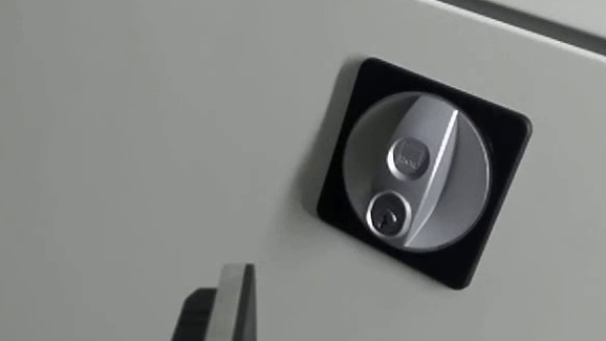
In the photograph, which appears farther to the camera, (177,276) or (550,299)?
(177,276)

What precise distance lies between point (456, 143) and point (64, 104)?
26.5cm

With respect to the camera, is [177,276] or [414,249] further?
[177,276]

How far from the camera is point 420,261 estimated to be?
339 mm

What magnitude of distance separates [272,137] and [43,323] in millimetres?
241

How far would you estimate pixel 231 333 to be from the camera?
0.127 metres

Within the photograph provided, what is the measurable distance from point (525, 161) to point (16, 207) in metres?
0.355

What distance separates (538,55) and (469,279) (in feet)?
0.342

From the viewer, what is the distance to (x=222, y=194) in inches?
15.84

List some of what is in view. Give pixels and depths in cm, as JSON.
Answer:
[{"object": "turn latch", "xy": [415, 172], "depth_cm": 32.4}, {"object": "keyhole", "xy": [388, 218], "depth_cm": 33.2}, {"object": "pale grey cabinet door", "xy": [44, 139], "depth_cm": 47.8}]

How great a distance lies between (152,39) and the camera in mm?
418

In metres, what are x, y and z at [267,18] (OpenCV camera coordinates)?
(-0.018, -0.078, 0.374)

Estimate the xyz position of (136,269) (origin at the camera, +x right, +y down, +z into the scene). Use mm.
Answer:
(-103, 62, 445)

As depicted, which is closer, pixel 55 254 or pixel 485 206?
pixel 485 206

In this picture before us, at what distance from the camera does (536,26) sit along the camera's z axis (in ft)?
1.069

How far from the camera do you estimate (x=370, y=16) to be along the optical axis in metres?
0.343

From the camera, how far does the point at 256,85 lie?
38.2 centimetres

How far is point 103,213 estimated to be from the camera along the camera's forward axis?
0.456 m
